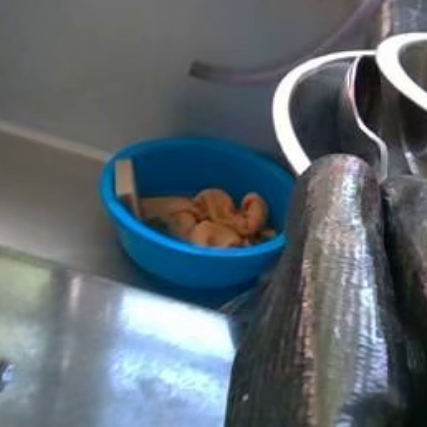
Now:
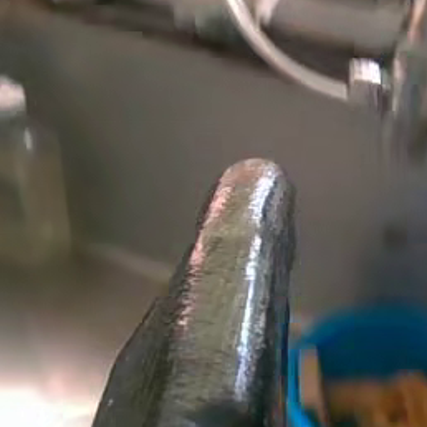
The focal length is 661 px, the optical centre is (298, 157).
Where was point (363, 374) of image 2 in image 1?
[171, 192]
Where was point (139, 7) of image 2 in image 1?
out of view
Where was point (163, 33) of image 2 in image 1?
out of view
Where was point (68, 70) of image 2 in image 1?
out of view
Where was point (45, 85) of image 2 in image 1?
out of view
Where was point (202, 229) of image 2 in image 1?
on the gripper
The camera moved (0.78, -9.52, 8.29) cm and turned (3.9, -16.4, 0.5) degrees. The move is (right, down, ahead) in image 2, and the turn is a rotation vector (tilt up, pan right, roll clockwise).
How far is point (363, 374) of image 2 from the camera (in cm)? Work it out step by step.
Same point in image 1: (171, 192)
Lens distortion: small
Corrected for the turn = (171, 192) rotated by (-3.9, 16.4, -0.5) degrees = (362, 237)
Disparity in y = 237 - 374 = -137 px
Pixels from centre = 237 - 157 = 80 px
Depth = (focal length × move down - pixels from centre × move ahead) / disparity = (661 × (-9.52) - 80 × 8.29) / (-137) = (-6292.72 - 663.2) / (-137) = -6955.92 / (-137) = 50.8 cm
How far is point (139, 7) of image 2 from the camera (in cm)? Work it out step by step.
Same point in image 1: out of view, so can't triangulate
Depth ≈ 53.9 cm
